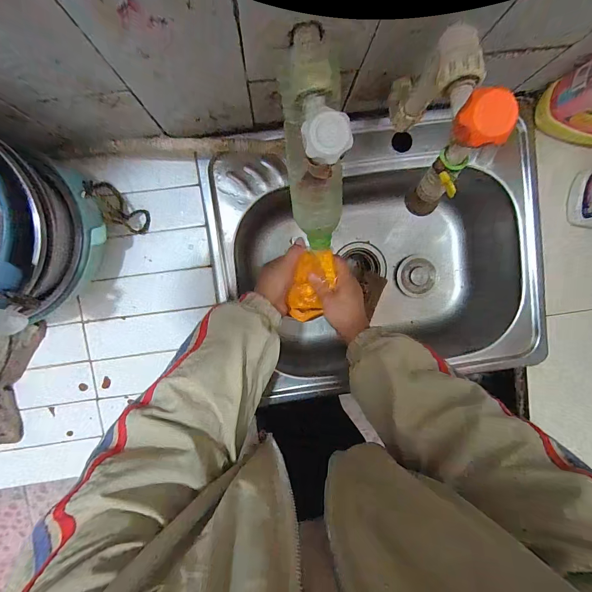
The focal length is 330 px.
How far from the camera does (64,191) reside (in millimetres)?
402

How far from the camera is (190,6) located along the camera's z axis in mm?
258

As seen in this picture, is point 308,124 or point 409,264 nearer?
point 308,124

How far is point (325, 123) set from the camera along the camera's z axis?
26.6 cm

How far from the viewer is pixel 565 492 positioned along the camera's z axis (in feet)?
0.767

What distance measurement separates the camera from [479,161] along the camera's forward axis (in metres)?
0.498

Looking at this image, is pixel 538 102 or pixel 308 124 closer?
pixel 308 124

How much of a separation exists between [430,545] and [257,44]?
1.445 feet

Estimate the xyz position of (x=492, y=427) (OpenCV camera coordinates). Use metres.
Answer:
(0.178, 0.120, 0.296)

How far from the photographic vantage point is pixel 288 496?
26.4 centimetres

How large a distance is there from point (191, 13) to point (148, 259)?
0.319 m

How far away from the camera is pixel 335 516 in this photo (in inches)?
10.19

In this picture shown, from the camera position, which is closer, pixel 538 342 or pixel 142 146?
pixel 142 146

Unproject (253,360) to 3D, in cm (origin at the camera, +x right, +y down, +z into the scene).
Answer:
(-5.0, 7.4, 37.8)

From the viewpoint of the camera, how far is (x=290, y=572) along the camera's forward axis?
8.30 inches

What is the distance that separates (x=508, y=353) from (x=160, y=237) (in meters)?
0.578

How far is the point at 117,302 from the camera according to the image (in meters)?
0.496

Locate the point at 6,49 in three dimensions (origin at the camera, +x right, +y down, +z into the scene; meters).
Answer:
(-0.251, -0.213, 0.282)

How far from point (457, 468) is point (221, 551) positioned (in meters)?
0.213

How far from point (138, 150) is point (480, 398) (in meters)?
0.518

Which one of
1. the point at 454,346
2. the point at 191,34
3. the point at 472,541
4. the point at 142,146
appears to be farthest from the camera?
the point at 454,346

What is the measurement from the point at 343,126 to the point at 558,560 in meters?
0.335

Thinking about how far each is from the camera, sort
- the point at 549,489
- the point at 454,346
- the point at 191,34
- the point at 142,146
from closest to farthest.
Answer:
the point at 549,489 < the point at 191,34 < the point at 142,146 < the point at 454,346
